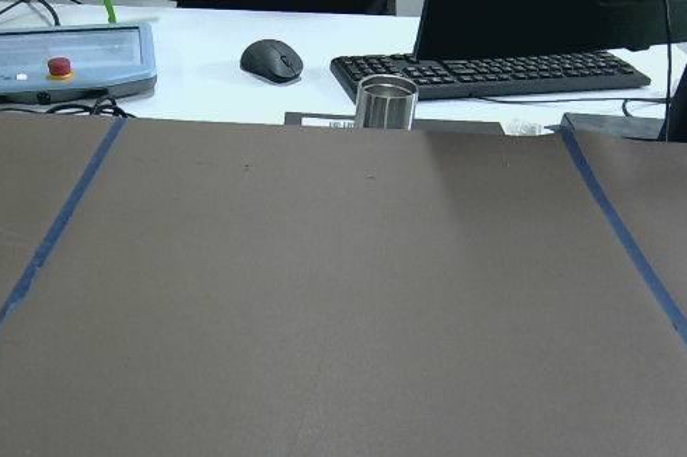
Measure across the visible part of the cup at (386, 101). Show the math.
Actual size ≈ 5.5 cm
Edge pixels: (356, 99), (415, 103)
Size in pixels = √((415 - 356)² + (103 - 99)²) = 59 px
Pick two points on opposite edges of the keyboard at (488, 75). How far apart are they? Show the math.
Actual size ≈ 43.5 cm
Edge pixels: (337, 78), (641, 73)
Size in pixels = √((641 - 337)² + (78 - 73)²) = 304 px
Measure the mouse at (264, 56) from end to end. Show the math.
Actual size ≈ 8.9 cm
Edge pixels: (245, 49), (300, 71)
Size in pixels = √((300 - 245)² + (71 - 49)²) = 59 px
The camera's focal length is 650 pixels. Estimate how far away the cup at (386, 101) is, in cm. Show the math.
Distance from the camera = focal length · actual size / size in pixels = 650 · 5.5 / 59 = 60.6 cm
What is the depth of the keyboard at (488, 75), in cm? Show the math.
Distance from the camera = focal length · actual size / size in pixels = 650 · 43.5 / 304 = 93.0 cm
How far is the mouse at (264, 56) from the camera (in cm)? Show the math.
Distance from the camera = focal length · actual size / size in pixels = 650 · 8.9 / 59 = 98.1 cm
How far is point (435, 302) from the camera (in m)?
0.396
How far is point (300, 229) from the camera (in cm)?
45.5
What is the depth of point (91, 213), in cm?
46.7
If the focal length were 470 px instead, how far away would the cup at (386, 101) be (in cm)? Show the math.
Distance from the camera = focal length · actual size / size in pixels = 470 · 5.5 / 59 = 43.8 cm
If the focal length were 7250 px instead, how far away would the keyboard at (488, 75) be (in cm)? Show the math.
Distance from the camera = focal length · actual size / size in pixels = 7250 · 43.5 / 304 = 1037.4 cm
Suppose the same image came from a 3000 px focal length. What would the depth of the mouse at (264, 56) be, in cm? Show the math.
Distance from the camera = focal length · actual size / size in pixels = 3000 · 8.9 / 59 = 452.5 cm
